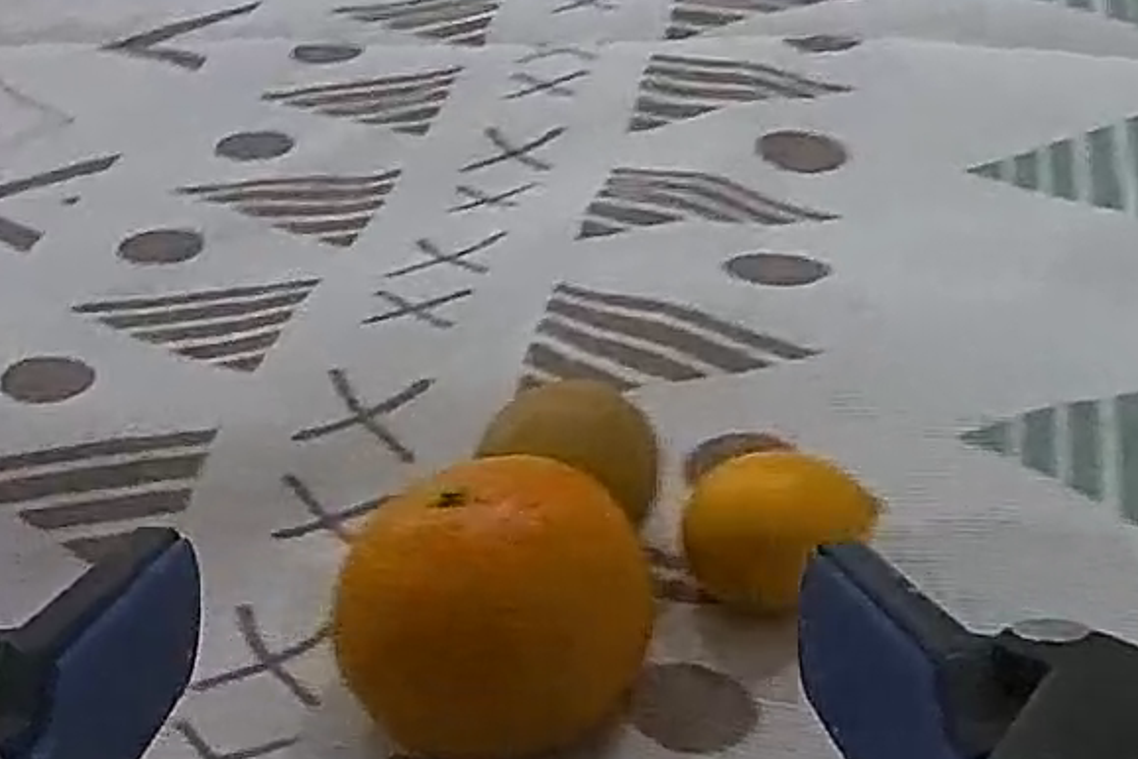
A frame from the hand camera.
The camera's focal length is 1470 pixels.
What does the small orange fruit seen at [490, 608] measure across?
about 4.3 cm
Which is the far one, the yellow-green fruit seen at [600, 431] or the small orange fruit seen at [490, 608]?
the yellow-green fruit
